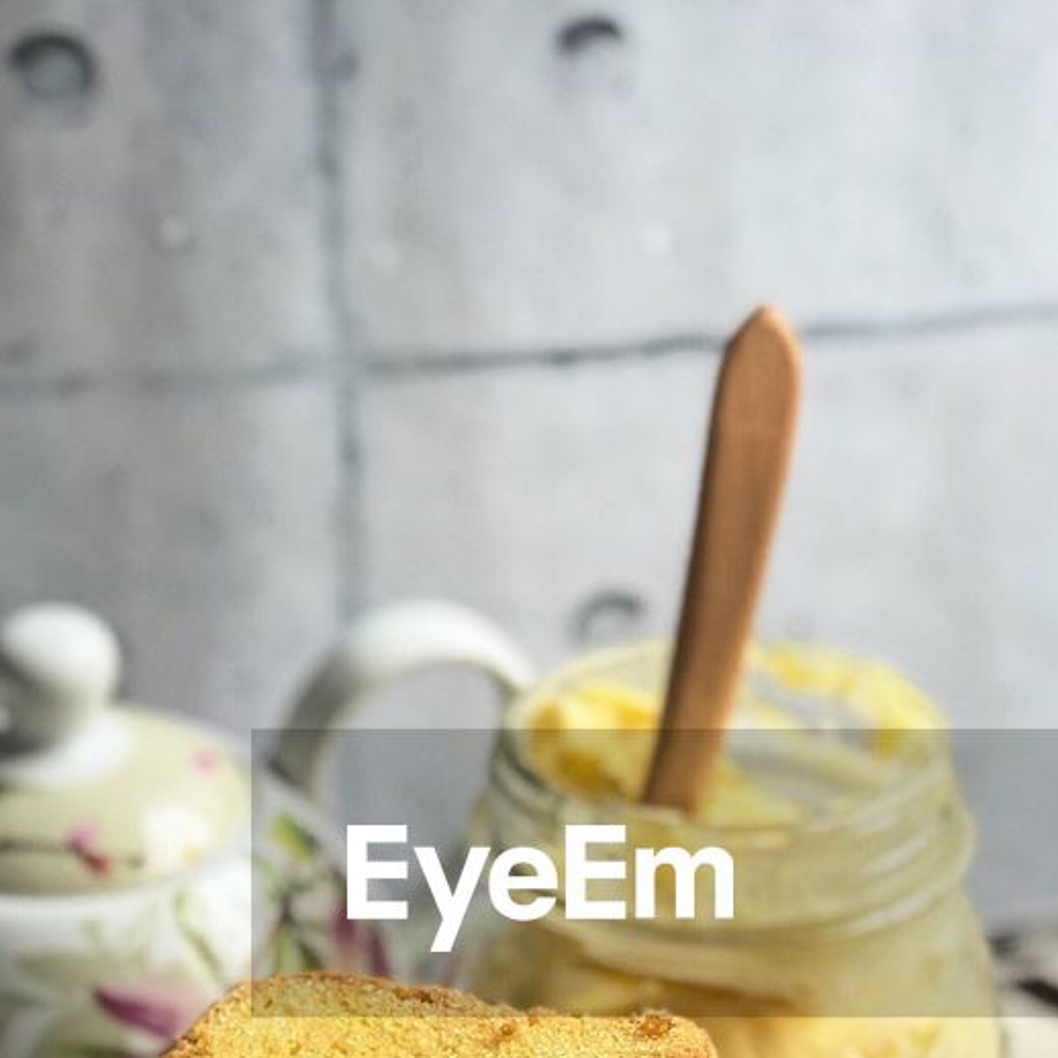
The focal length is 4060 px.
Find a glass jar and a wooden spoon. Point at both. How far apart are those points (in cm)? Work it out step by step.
Glass jar: pixel (795, 944), depth ≈ 62.0 cm
Wooden spoon: pixel (726, 552), depth ≈ 62.8 cm
Difference in the image plane ≈ 6.1 cm
Depth difference = 62.8 - 62.0 = 0.8 cm
Straight-line distance = sqrt(difference in the image plane^2 + depth difference^2) = sqrt(6.1^2 + 0.8^2) = 6.2 cm
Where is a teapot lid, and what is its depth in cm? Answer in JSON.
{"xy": [58, 777], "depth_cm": 65.4}
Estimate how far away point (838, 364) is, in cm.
76.7
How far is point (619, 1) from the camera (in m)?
0.72
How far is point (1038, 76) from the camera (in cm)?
75.0
